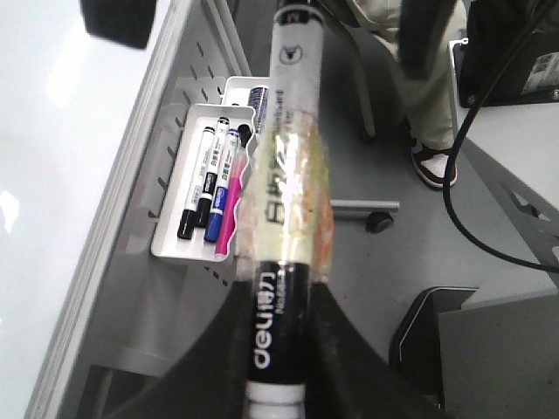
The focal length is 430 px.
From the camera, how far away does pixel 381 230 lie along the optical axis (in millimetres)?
1160

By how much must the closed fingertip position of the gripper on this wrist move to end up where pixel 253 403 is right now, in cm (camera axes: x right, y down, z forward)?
(-0.5, 1.4, -1.9)

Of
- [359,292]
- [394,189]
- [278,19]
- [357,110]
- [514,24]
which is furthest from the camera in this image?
[357,110]

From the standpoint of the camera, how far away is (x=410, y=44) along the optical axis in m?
0.097

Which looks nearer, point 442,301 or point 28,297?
point 28,297

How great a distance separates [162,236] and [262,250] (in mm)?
376

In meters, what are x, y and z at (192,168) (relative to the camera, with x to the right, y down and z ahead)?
(-0.102, -0.027, 0.504)

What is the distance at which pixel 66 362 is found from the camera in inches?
10.69

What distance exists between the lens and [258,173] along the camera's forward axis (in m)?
0.116

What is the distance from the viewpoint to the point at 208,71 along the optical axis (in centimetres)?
59.6

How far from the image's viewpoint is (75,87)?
12.85 inches

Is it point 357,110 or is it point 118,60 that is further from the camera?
point 357,110

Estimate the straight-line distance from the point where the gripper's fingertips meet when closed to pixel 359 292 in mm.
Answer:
1021

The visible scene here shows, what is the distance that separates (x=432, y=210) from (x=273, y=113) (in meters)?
1.129

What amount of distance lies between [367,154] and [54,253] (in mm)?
1082

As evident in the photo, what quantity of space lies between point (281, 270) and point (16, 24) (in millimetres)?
312

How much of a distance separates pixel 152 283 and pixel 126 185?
16.9cm

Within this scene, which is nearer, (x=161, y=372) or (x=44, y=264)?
(x=44, y=264)

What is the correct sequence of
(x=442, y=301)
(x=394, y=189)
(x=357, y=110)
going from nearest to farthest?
(x=442, y=301) → (x=394, y=189) → (x=357, y=110)

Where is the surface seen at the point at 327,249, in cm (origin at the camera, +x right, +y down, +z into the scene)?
(1.4, 1.7, 12.4)

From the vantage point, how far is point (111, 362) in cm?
37.6

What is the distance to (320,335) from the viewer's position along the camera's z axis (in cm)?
8.7

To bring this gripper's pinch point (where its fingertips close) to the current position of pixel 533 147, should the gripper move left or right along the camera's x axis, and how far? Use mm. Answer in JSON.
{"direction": "right", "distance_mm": 231}

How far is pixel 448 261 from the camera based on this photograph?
1.099 meters

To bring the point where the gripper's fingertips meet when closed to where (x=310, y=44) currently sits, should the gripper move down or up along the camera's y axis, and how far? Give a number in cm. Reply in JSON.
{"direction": "up", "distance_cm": 7.5}

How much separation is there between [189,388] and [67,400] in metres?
0.254

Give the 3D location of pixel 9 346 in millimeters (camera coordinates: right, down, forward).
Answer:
(-161, 91, 258)
